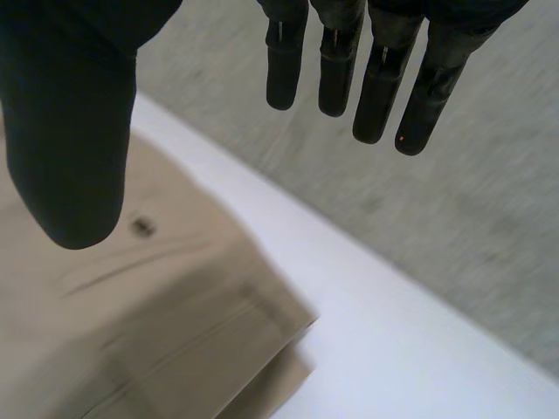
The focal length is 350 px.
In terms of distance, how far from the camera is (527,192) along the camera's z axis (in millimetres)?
510

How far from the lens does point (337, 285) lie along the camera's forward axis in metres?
0.505

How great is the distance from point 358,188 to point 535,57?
1.018 ft

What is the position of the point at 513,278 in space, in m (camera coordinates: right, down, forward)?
(0.374, 0.113, 0.538)

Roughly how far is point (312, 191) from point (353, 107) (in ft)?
0.535

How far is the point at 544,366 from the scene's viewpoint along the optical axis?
1.784ft

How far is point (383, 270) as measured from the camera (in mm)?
586

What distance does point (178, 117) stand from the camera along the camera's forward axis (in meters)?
0.713

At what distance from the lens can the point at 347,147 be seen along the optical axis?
599 millimetres

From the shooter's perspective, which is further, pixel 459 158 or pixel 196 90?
pixel 196 90

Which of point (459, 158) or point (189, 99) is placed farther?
point (189, 99)

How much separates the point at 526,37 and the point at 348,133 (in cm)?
27.7

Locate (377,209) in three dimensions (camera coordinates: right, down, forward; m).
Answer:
(0.176, 0.004, 0.598)

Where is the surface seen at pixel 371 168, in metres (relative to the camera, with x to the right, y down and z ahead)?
(0.163, -0.066, 0.589)

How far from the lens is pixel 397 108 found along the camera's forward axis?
1.823 ft

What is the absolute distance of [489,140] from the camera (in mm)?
517

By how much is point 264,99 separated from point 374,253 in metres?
0.345

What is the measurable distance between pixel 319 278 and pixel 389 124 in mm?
279

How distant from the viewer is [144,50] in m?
0.717

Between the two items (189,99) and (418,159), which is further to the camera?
(189,99)

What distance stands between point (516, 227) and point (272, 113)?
445mm
